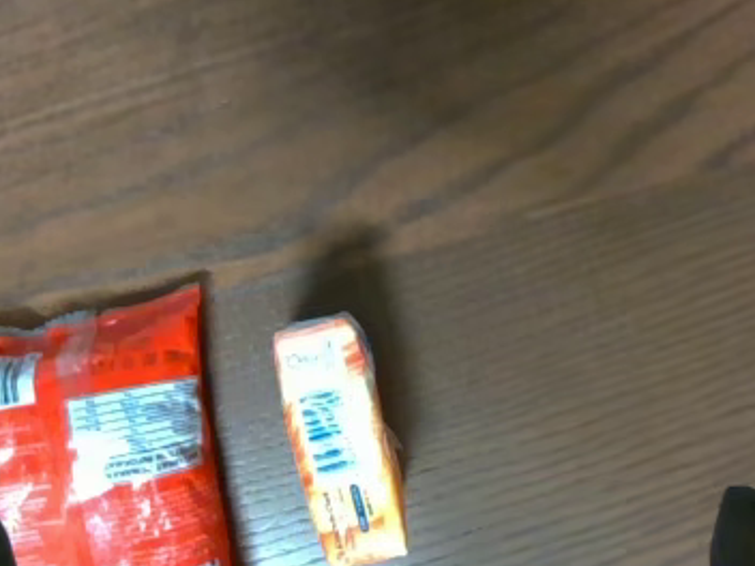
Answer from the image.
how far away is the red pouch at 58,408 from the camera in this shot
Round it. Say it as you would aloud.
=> nine inches
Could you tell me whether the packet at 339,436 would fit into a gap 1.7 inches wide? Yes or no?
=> yes
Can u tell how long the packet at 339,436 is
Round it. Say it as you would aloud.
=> three inches
